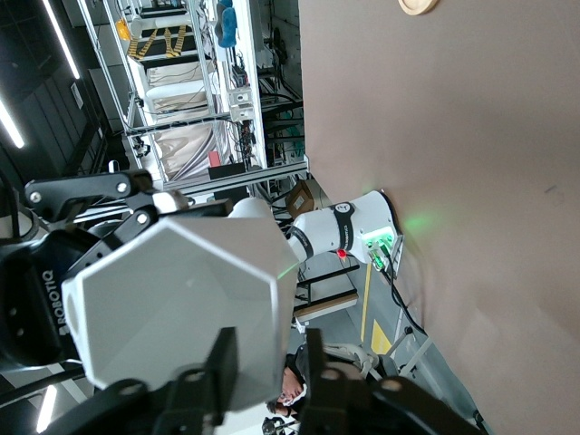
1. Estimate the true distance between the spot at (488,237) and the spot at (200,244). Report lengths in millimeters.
592
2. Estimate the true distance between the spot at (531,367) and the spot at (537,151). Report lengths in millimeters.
356
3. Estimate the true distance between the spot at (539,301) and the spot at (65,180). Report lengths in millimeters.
620
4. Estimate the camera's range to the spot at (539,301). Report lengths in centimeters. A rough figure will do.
53
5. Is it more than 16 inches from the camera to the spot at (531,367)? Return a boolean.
True
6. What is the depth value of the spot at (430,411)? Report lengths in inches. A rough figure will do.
4
